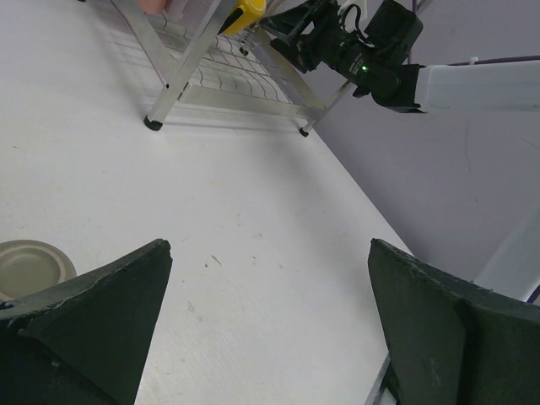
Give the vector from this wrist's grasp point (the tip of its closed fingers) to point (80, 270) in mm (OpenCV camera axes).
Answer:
(-157, 35, 122)

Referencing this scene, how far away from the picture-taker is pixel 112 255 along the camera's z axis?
0.30 m

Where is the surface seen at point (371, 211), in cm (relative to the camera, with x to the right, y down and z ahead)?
(22.1, 1.2, 72.3)

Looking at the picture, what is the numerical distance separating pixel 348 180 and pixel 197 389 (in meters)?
0.56

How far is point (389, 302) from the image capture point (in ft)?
0.40

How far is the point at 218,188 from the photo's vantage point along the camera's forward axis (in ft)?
1.46

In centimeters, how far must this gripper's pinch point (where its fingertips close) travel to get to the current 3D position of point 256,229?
29.6

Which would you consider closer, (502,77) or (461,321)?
(461,321)

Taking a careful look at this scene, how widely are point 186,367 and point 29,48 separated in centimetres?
39.3

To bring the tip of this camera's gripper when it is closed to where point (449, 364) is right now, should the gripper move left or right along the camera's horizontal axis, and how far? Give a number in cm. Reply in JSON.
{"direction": "right", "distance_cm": 4.4}

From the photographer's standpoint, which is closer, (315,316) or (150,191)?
(150,191)

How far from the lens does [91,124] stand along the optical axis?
370 millimetres

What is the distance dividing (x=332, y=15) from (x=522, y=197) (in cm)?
49.8

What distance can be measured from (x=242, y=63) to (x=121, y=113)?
42.5cm

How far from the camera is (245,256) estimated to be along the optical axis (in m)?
0.40

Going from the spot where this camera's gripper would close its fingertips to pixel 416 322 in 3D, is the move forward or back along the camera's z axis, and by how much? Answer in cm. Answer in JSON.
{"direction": "back", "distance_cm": 5.0}

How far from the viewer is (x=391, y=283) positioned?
0.12m

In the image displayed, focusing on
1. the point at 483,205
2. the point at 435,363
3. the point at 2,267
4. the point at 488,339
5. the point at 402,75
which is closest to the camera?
the point at 488,339

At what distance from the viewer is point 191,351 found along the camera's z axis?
29.1 cm

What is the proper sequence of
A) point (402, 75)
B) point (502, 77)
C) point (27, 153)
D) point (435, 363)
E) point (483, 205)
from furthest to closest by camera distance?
point (483, 205)
point (402, 75)
point (502, 77)
point (27, 153)
point (435, 363)

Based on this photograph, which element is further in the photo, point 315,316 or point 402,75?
point 402,75

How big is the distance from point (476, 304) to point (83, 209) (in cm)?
31.9

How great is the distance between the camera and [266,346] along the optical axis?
1.128 feet

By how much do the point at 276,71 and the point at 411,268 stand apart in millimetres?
845

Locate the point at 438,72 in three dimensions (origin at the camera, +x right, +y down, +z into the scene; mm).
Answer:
(222, -176, 433)

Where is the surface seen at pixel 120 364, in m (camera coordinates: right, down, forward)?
(-0.046, 0.048, 0.100)

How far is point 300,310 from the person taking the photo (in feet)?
1.34
